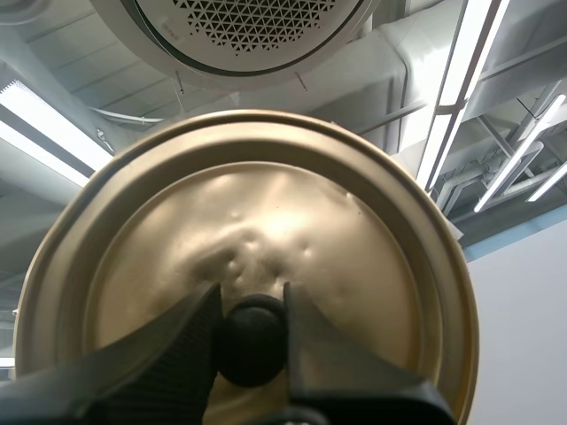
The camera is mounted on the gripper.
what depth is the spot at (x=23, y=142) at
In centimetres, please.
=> Approximately 124.3 cm.
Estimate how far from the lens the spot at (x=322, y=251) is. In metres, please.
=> Approximately 0.139 m.
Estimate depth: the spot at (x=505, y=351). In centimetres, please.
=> Approximately 50.0 cm.
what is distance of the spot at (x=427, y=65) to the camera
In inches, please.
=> Approximately 73.5 in.
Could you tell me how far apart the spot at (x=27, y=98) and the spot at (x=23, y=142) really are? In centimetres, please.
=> Approximately 15.5 cm.
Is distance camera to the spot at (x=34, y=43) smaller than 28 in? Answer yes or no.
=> No.
